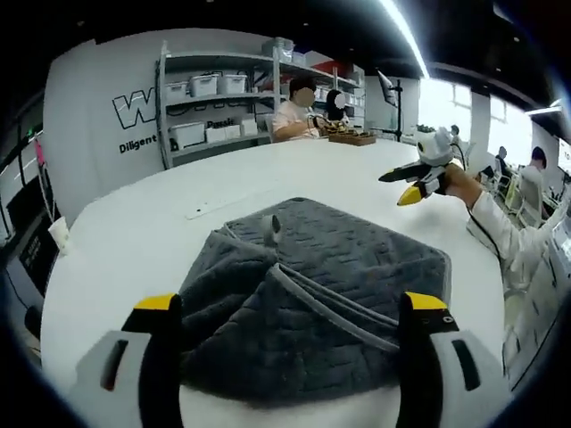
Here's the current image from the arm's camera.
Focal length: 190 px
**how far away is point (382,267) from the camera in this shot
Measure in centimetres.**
~21.4 centimetres

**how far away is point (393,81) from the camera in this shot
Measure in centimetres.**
~401.5 centimetres

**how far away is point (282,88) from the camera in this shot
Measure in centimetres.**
~261.1 centimetres

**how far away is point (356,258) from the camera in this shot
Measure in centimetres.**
~23.4 centimetres

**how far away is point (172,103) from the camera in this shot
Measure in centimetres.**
~139.8 centimetres

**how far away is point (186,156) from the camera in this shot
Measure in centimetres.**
~213.0 centimetres

